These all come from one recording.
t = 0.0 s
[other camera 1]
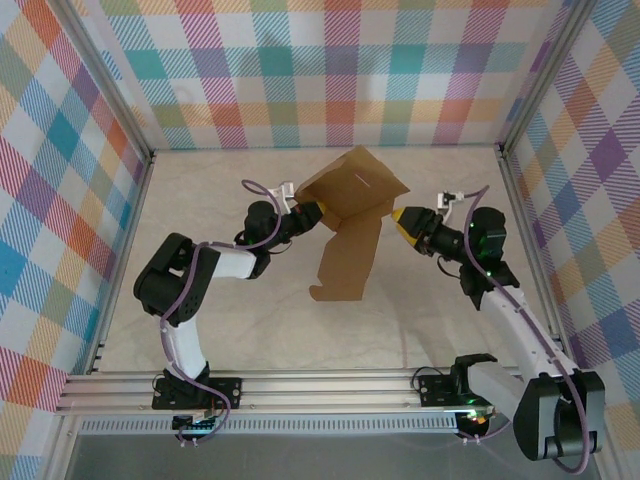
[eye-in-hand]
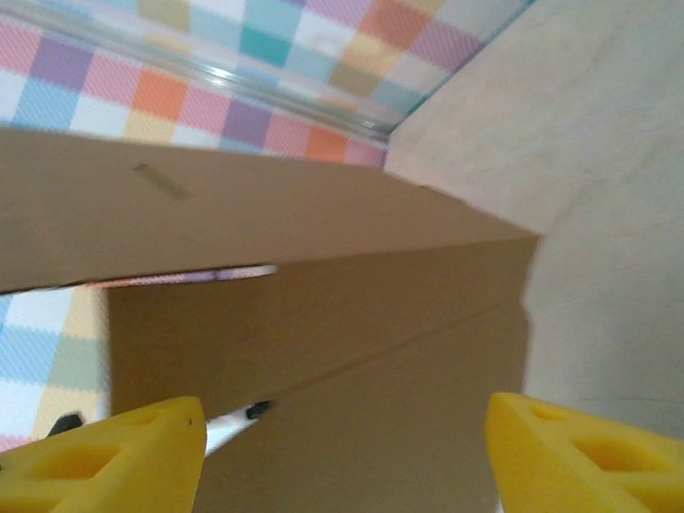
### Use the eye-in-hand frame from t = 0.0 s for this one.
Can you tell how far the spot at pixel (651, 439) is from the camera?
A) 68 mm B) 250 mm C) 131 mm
A

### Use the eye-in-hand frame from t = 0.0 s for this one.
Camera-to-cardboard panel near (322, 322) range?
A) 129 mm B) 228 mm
A

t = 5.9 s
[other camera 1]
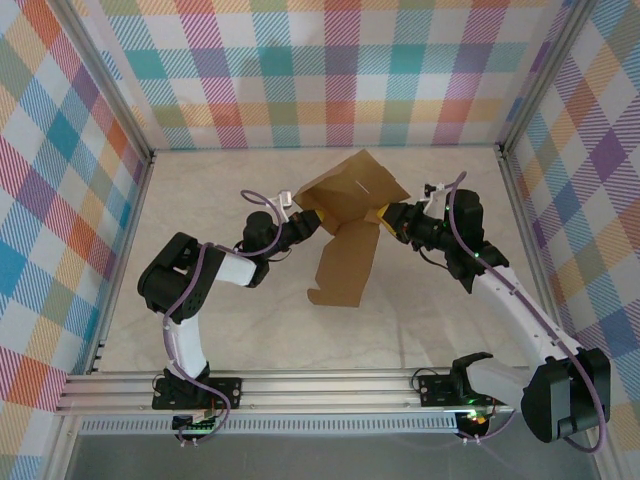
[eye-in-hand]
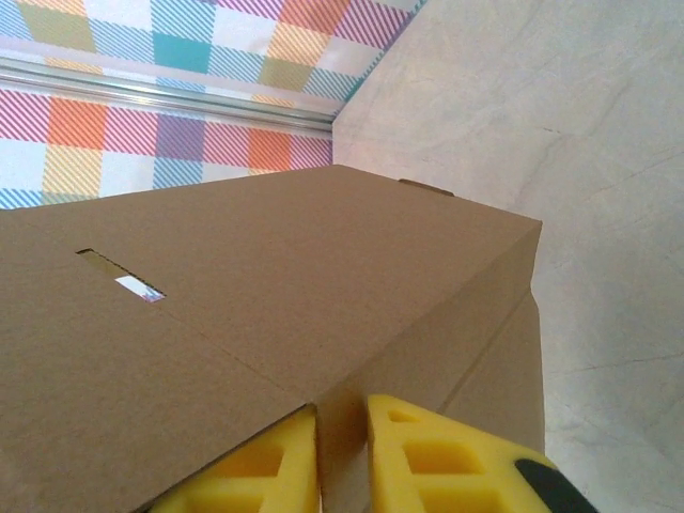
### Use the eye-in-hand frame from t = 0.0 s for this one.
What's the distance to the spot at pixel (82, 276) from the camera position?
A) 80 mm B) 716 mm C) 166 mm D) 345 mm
A

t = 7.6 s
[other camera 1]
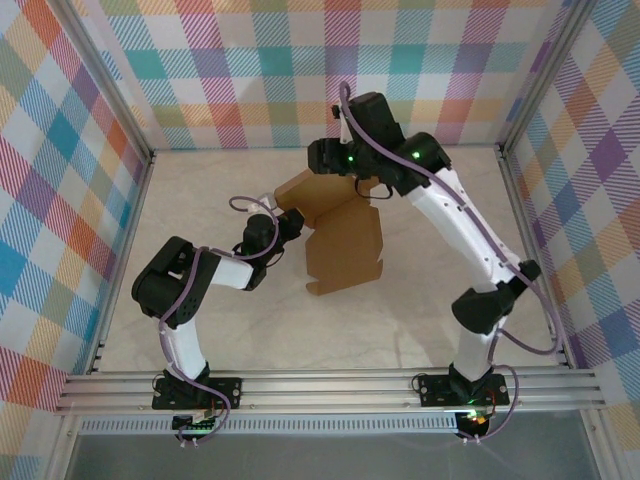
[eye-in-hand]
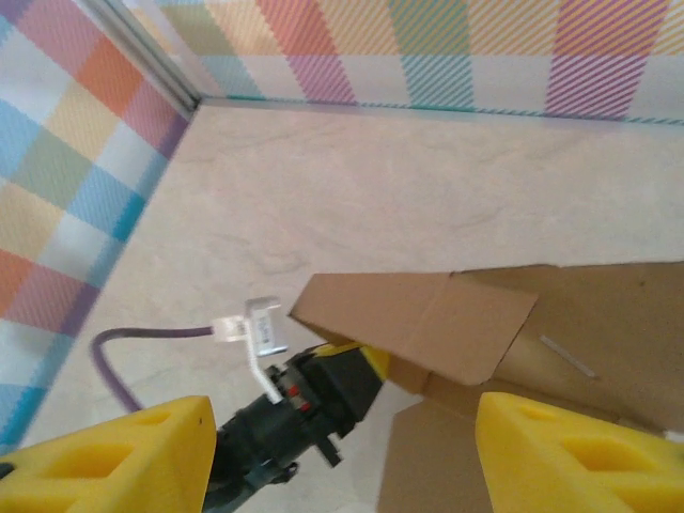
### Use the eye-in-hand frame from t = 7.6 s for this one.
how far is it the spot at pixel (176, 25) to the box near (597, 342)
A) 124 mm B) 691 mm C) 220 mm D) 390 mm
B

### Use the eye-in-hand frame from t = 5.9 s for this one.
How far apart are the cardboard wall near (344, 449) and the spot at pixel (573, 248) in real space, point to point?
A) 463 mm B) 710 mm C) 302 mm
C

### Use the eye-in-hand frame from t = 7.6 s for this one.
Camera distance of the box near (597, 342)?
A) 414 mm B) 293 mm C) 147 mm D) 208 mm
C

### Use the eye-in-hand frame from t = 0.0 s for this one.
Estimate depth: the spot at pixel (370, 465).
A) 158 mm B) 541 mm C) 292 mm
A

